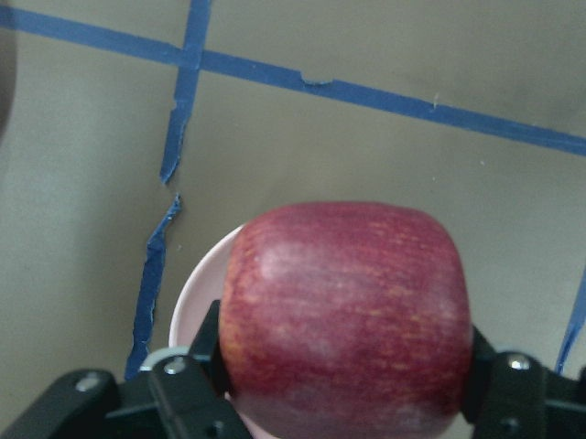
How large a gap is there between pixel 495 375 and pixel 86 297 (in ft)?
0.641

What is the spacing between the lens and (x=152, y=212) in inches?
8.56

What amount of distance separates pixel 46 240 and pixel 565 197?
10.93 inches

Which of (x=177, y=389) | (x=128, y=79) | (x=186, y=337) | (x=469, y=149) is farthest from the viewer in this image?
(x=469, y=149)

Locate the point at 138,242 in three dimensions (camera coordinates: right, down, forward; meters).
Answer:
(-0.083, 0.013, 0.219)

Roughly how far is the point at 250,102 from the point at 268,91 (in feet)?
0.036

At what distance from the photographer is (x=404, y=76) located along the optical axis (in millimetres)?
221

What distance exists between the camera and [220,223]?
0.728ft

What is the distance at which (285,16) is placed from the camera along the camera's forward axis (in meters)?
0.211

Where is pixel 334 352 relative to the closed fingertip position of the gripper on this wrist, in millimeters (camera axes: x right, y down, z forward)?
(-3, -5, -52)

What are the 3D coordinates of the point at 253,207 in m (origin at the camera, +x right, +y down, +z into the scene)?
(-0.025, -0.006, 0.222)

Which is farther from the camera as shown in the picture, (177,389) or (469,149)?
(469,149)

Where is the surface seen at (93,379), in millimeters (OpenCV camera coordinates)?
(-50, 39, 103)

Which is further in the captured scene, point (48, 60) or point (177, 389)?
point (48, 60)

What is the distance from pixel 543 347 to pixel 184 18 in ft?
0.875

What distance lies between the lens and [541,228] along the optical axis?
24.0 centimetres

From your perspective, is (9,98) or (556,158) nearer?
(9,98)

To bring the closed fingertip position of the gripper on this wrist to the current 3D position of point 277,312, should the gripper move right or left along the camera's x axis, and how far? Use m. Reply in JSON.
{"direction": "left", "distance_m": 0.017}

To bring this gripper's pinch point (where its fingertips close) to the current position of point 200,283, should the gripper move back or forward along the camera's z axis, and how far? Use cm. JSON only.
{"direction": "forward", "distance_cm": 2.3}

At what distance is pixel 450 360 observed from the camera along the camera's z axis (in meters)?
0.111

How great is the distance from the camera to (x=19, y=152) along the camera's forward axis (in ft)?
0.679

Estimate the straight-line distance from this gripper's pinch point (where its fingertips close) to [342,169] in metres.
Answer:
0.092

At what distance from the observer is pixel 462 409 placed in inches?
4.66

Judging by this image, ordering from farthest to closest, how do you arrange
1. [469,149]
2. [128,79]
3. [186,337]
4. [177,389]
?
[469,149]
[128,79]
[186,337]
[177,389]

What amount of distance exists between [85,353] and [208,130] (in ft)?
0.437

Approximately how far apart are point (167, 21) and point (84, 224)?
0.354 feet

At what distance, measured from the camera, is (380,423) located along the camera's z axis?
111 mm
